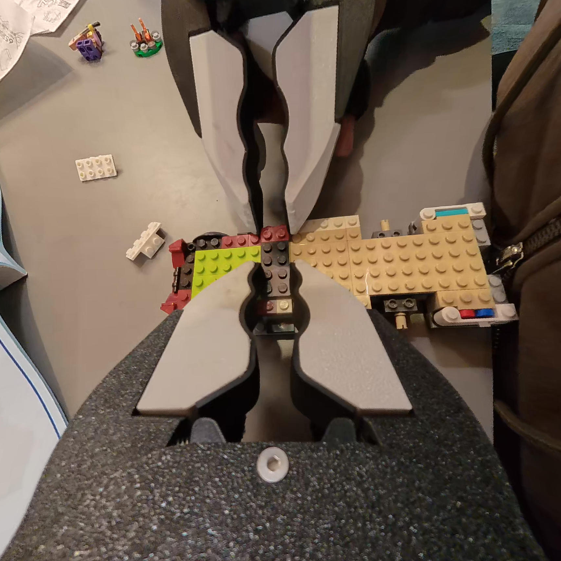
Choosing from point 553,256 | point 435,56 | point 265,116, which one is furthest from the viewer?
point 435,56

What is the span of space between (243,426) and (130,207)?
17.9cm

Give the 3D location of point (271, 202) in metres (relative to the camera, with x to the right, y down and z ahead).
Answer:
(-0.007, -0.055, 0.191)

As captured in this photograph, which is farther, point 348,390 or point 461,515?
point 348,390

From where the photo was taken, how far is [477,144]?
18.9 centimetres

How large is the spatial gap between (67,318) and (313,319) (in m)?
0.179

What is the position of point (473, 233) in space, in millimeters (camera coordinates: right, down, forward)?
(100, -24, 140)

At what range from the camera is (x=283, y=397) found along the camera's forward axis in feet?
0.469

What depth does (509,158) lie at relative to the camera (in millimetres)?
140

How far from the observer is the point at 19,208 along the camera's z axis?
8.49 inches

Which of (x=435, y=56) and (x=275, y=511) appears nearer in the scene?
(x=275, y=511)

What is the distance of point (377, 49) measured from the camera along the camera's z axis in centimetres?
23.5

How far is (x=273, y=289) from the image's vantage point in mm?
139

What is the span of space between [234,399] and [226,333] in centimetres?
2.1

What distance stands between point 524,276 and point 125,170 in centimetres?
27.3

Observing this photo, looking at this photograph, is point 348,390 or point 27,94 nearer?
point 348,390

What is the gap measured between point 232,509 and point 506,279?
0.155 meters

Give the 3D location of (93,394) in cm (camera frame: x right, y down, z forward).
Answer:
(-4.7, 2.9, 6.4)

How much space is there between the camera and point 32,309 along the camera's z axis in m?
0.180

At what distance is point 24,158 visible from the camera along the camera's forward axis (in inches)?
9.31

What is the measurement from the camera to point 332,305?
96 mm

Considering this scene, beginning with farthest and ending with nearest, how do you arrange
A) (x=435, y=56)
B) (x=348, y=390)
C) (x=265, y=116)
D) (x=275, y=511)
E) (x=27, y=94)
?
1. (x=27, y=94)
2. (x=435, y=56)
3. (x=265, y=116)
4. (x=348, y=390)
5. (x=275, y=511)

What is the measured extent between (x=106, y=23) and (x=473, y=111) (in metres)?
0.394
